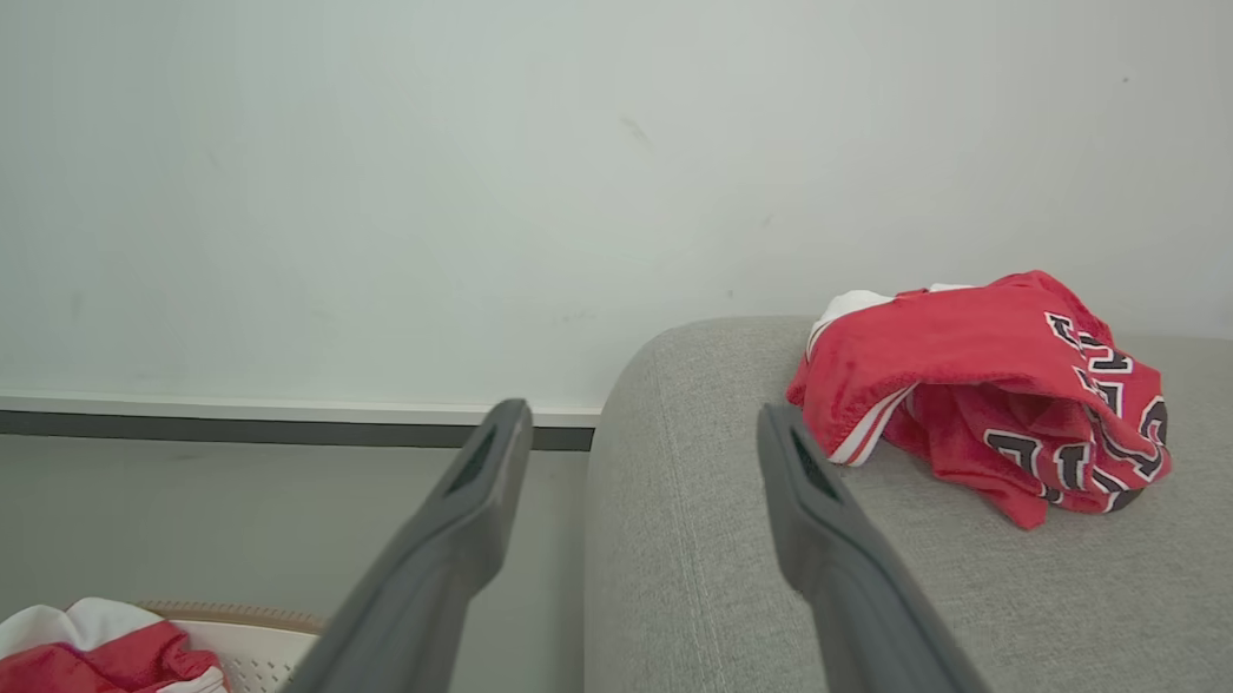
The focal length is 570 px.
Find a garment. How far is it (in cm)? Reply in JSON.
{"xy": [978, 375], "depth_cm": 23.2}
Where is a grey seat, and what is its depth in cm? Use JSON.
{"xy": [1178, 626], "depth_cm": 21.7}
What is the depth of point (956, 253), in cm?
70.7
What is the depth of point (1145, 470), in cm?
24.3
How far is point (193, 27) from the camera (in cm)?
51.2
